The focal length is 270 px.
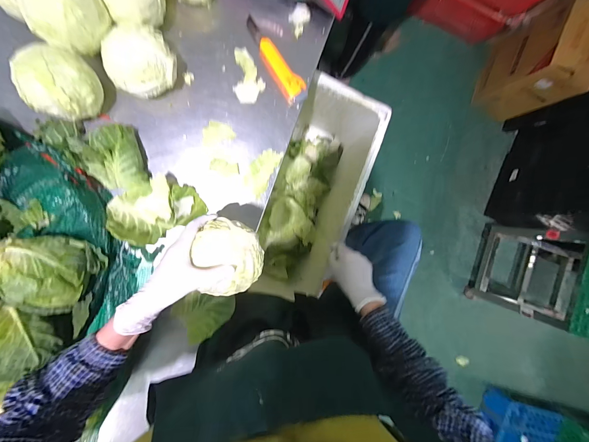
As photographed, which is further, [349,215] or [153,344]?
[349,215]

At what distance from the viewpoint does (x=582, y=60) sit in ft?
3.800

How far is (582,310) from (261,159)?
136.6cm

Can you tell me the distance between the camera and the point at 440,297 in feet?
5.324

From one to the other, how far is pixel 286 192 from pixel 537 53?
4.520 ft

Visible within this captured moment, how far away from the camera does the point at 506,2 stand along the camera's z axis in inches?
49.67

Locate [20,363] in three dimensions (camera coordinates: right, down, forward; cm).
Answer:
(-43.7, 22.6, 42.9)

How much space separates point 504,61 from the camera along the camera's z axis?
143.6cm

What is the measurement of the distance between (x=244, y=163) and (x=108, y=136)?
0.840ft

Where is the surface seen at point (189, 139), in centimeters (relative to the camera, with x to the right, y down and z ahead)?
(-21.9, -17.0, 56.3)

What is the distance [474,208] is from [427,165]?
480 millimetres

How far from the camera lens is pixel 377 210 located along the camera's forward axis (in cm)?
160.3

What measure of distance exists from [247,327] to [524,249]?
1.904m

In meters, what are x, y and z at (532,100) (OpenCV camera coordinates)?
(1.220, -0.617, 1.382)

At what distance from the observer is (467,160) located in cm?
171.0

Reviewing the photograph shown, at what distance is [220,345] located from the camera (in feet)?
1.512

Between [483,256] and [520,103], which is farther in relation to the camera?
[483,256]

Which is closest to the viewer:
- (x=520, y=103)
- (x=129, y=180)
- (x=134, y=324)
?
(x=134, y=324)

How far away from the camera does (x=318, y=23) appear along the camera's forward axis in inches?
23.07

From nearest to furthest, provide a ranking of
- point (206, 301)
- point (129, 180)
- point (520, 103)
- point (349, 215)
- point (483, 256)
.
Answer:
1. point (129, 180)
2. point (206, 301)
3. point (349, 215)
4. point (520, 103)
5. point (483, 256)

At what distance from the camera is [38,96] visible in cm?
43.3

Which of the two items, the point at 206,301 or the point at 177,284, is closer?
the point at 177,284

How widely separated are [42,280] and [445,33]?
205.4 cm
